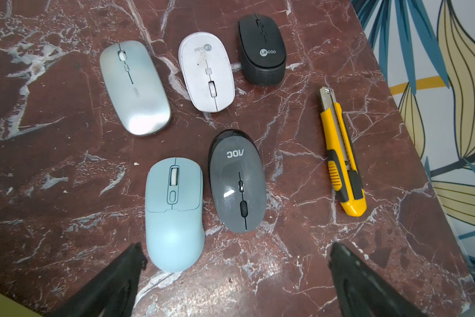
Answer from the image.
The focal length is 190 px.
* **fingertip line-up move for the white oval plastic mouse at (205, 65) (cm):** left 3.8 and up 6.3
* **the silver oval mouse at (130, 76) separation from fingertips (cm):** 20.7
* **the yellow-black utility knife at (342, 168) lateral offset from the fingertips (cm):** right 13.2
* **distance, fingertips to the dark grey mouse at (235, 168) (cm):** 11.4
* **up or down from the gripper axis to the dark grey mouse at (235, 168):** down
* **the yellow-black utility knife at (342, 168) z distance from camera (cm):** 24.2
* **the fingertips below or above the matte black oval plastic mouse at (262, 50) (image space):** below
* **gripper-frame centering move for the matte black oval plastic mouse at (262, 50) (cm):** right 3.1 and up 7.7
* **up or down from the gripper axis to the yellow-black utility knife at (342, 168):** down
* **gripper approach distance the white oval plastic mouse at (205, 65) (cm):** 17.8
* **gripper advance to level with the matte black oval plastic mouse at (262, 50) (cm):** 20.0
